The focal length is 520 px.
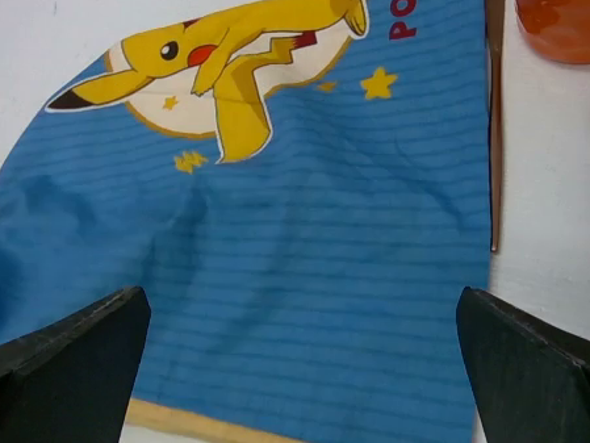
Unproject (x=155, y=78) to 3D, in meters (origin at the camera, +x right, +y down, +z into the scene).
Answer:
(-0.127, -0.131, 0.474)

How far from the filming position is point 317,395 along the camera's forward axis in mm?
325

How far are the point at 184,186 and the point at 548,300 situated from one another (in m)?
0.28

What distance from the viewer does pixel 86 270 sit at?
42.6 cm

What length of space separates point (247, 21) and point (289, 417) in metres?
0.33

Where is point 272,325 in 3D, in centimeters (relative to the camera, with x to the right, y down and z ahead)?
(-1.5, 7.1, 35.2)

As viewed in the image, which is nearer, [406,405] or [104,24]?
[406,405]

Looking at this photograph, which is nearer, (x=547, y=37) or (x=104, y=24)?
(x=547, y=37)

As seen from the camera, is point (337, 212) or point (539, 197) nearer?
point (539, 197)

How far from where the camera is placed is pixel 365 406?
312 mm

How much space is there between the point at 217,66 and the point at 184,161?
90 mm

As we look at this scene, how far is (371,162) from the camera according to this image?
1.175 ft

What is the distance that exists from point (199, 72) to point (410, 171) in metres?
0.22

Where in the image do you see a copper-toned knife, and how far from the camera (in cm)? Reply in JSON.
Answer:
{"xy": [496, 109], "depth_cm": 34.0}

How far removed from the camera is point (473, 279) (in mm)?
311

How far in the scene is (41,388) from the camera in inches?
3.58

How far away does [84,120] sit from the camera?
19.41 inches

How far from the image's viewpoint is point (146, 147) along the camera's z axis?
44.9 centimetres
